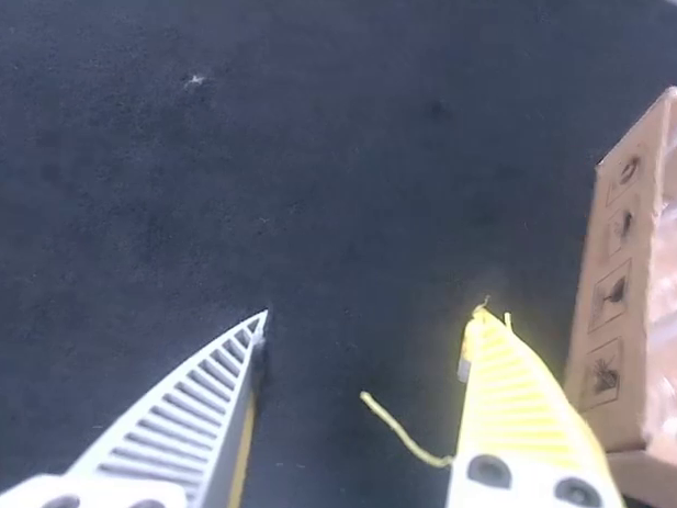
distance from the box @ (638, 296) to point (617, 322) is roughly 1.2 centimeters
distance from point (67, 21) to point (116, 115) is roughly 7.0 centimeters
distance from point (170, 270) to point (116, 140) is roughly 7.0 centimeters
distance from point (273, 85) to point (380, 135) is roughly 6.0 centimeters
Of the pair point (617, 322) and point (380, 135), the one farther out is point (380, 135).
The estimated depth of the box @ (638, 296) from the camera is 16.5 centimeters.
